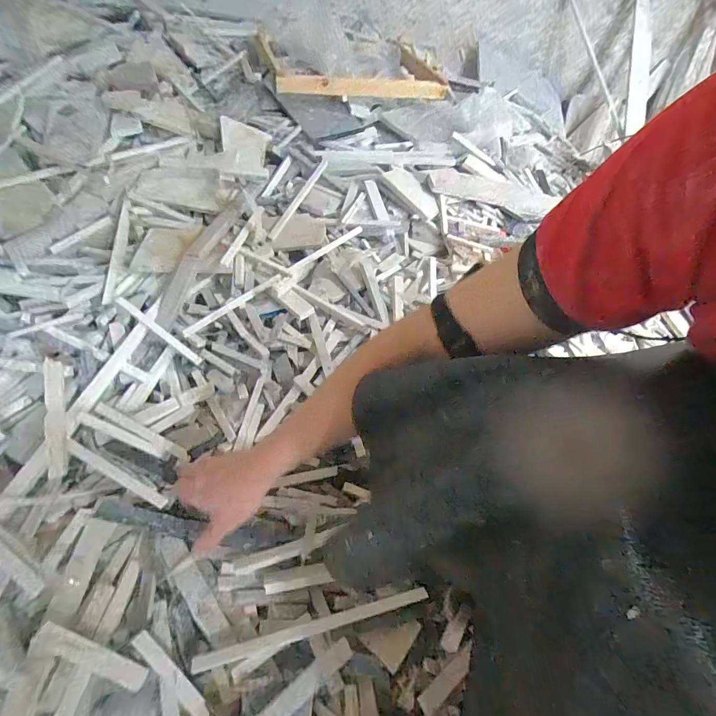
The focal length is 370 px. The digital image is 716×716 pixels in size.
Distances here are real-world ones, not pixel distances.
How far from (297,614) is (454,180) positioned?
107.0cm

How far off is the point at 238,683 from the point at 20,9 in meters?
2.27

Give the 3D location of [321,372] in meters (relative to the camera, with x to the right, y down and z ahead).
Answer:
(-0.065, 0.026, 0.652)

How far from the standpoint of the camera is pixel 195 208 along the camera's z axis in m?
0.86

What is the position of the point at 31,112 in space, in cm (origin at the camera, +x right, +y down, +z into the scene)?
(-87.3, -65.7, 97.9)

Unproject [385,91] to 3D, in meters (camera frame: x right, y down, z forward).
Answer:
(0.083, -0.817, 1.123)

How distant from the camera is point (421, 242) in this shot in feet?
2.99

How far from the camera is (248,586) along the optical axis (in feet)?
1.54

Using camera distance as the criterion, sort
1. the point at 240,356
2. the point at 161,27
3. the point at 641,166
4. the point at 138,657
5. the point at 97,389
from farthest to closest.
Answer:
the point at 161,27 → the point at 240,356 → the point at 97,389 → the point at 138,657 → the point at 641,166

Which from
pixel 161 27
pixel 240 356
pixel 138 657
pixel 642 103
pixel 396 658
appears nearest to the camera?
pixel 138 657

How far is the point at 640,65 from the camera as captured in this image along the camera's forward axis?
176.0 centimetres

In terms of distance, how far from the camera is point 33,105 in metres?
0.99

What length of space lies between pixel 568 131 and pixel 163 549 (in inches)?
87.63

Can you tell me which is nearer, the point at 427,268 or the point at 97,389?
the point at 97,389

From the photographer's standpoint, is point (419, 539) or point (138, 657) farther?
point (419, 539)

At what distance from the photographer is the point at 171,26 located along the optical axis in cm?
138.0

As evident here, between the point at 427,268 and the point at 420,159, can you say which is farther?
the point at 420,159

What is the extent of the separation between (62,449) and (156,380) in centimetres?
15.5

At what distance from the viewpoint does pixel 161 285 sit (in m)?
0.71

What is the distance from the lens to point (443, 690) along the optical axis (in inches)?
16.32

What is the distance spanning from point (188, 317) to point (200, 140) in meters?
0.61

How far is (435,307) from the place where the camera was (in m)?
0.33

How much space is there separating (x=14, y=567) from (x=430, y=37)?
2175 millimetres
